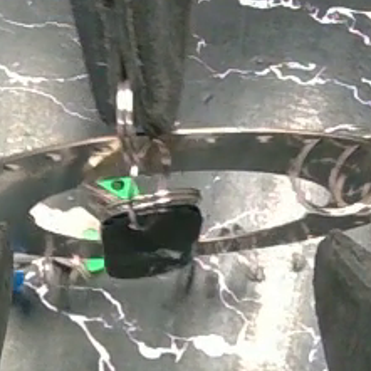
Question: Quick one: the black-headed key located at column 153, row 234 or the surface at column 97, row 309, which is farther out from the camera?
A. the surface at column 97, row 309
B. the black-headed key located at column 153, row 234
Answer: A

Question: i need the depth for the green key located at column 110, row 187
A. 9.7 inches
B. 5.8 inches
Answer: B

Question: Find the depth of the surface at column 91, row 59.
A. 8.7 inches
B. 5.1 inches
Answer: B

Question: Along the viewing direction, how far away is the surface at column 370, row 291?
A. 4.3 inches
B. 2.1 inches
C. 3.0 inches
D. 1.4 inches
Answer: A

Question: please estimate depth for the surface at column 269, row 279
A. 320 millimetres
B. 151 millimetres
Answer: A

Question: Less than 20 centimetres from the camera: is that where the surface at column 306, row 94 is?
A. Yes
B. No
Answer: B

